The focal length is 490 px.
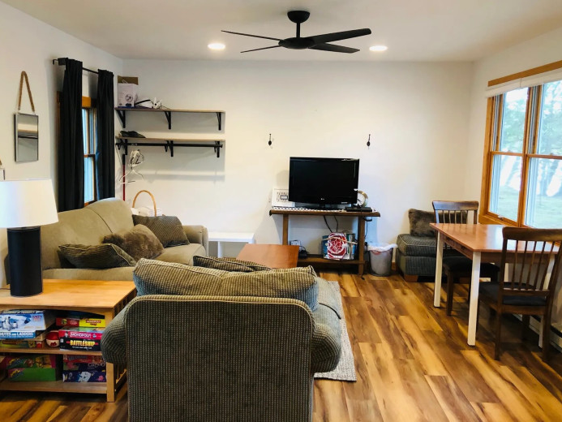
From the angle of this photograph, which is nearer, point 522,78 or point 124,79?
point 522,78

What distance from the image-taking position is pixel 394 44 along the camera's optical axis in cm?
469

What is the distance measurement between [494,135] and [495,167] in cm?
34

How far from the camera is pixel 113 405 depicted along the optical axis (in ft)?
8.93

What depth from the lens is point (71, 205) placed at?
4.22 metres

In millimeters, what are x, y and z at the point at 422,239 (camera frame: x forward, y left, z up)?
(5614, -1622, -329)

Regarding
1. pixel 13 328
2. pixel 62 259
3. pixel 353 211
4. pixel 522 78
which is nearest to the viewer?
pixel 13 328

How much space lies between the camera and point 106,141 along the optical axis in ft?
16.2

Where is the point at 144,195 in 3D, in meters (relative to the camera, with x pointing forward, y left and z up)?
(6.06, 1.70, 0.20)

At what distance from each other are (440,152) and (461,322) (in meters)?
2.44

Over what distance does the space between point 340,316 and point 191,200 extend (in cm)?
397

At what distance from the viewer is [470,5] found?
3.33m

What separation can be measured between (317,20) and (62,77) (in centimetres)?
229

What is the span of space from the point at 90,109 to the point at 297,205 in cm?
253

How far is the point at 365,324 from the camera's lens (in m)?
4.12

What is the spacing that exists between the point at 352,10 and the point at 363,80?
2.36m

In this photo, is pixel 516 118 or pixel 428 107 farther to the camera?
pixel 428 107

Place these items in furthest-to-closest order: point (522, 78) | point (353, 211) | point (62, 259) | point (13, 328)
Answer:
point (353, 211) → point (522, 78) → point (62, 259) → point (13, 328)

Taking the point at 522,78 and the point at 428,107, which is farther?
the point at 428,107

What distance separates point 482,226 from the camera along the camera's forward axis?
4466 millimetres

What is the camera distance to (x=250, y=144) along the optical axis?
595cm

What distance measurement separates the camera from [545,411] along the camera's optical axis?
279 centimetres

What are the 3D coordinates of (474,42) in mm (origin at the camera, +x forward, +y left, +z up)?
(4586, -1799, 1569)
